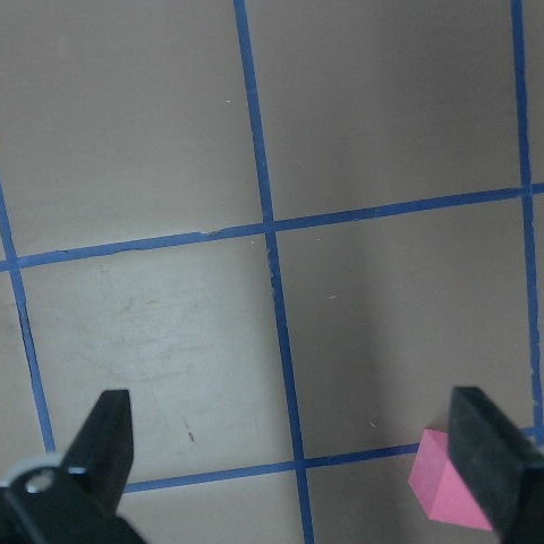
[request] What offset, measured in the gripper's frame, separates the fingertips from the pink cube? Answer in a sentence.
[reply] Head 14.9 cm right, 21.4 cm down and 26.7 cm forward.
